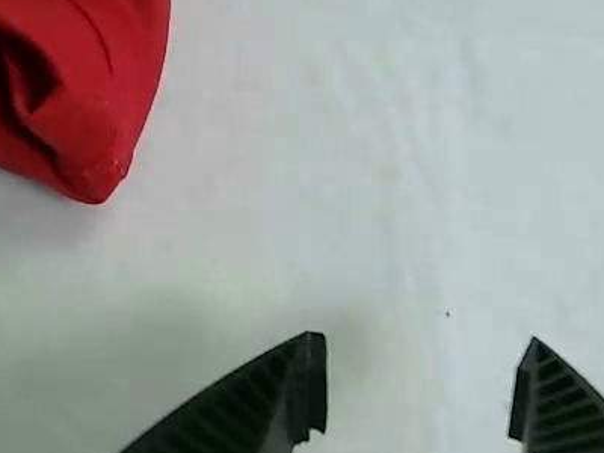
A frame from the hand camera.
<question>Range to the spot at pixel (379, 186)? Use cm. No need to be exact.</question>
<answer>16 cm.</answer>
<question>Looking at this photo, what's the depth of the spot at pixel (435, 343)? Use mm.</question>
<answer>156 mm.</answer>
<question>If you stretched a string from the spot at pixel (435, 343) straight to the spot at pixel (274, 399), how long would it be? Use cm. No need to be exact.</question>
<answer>6 cm.</answer>
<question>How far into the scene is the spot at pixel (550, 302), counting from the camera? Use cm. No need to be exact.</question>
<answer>16 cm.</answer>
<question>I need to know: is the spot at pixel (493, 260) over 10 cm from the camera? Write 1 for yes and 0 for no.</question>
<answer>1</answer>
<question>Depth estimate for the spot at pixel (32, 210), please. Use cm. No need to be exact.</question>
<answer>15 cm.</answer>
